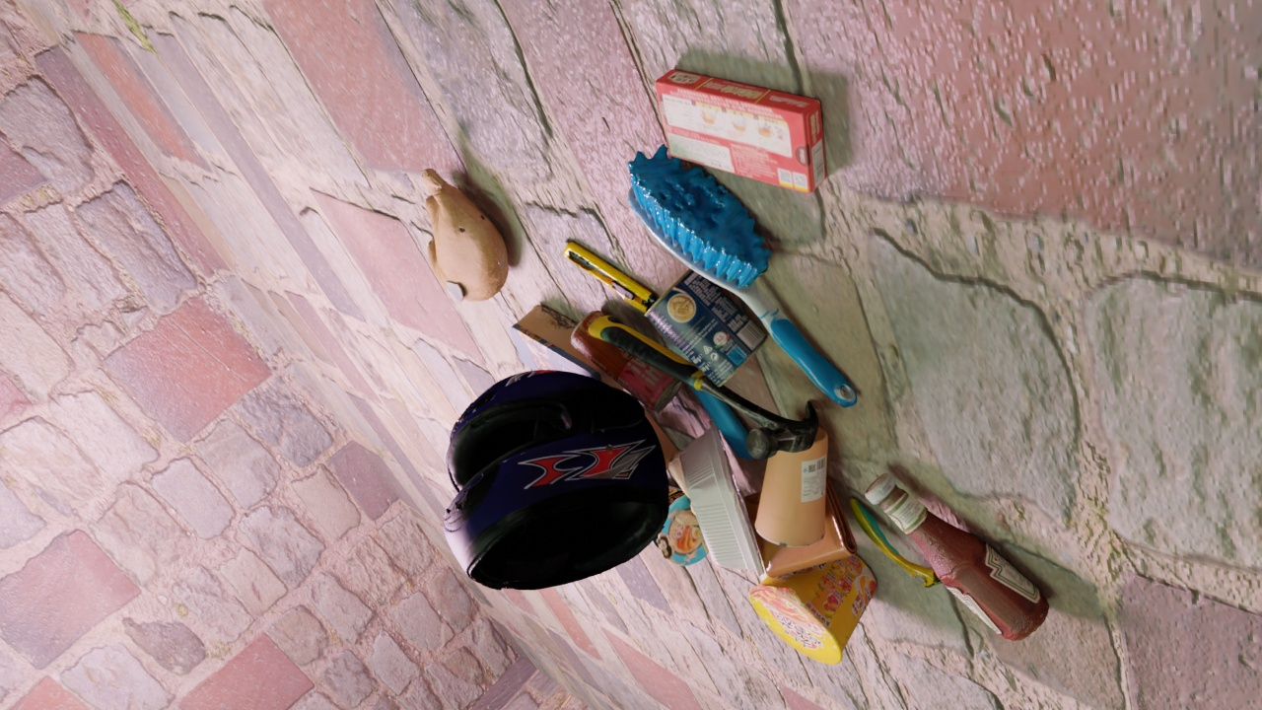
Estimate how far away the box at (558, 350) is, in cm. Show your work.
Edge pixels: (512, 325), (621, 386)
Physical size across the line of sight ≈ 17.3 cm
Apparent size = √((621 - 512)² + (386 - 325)²) = 125 px
Focal length ≈ 900 px
Depth = focal length × physical size / apparent size = 900 × 17.3 / 125 = 124.6 cm
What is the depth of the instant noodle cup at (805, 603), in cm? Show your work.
Edge pixels: (748, 592), (875, 592)
Physical size across the line of sight ≈ 16.1 cm
Apparent size = 875 - 748 = 127 px
Depth = focal length × physical size / apparent size = 900 × 16.1 / 127 = 114.1 cm
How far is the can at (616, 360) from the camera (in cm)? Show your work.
Edge pixels: (579, 322), (675, 394)
Physical size across the line of sight ≈ 15.3 cm
Apparent size = √((675 - 579)² + (394 - 322)²) = 120 px
Depth = focal length × physical size / apparent size = 900 × 15.3 / 120 = 114.8 cm
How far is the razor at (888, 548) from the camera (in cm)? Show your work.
Edge pixels: (849, 500), (937, 584)
Physical size across the line of sight ≈ 13.8 cm
Apparent size = √((937 - 849)² + (584 - 500)²) = 122 px
Depth = focal length × physical size / apparent size = 900 × 13.8 / 122 = 101.8 cm
